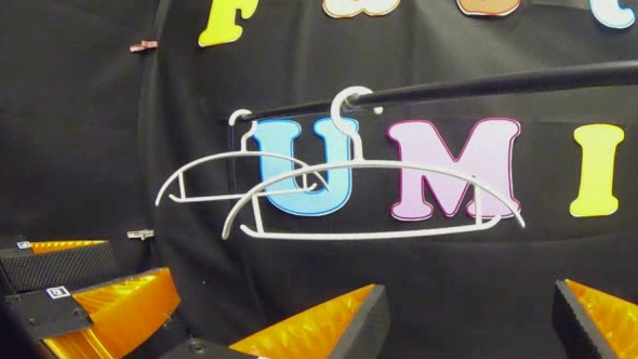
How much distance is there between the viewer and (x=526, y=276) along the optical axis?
813 millimetres

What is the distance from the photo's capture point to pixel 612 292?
72.8 cm

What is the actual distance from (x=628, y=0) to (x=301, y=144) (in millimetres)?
1162

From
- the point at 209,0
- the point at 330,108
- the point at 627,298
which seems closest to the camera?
the point at 330,108

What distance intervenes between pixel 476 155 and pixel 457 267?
0.36 m

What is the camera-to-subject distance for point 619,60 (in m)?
0.65

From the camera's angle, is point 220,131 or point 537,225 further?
point 220,131

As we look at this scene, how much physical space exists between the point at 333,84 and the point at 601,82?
32.59 inches

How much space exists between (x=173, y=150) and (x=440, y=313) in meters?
1.03

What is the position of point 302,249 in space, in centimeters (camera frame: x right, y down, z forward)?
(-6.3, 23.7, 104.8)

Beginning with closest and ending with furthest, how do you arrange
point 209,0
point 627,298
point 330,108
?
point 330,108, point 627,298, point 209,0

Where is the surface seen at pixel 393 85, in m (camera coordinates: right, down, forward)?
(0.192, -0.286, 0.888)

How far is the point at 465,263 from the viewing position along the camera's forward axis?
86.5 centimetres

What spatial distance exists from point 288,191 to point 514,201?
2.004ft

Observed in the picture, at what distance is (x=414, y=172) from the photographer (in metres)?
0.86

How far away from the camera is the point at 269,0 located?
3.274ft

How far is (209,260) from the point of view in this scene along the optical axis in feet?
3.74

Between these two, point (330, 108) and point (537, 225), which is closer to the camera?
point (330, 108)

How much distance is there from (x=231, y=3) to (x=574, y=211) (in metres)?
1.31

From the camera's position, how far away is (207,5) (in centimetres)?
107.6

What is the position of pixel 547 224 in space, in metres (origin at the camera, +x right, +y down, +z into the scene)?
(0.590, 0.158, 0.770)

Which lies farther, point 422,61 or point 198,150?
point 198,150

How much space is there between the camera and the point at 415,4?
2.773 feet
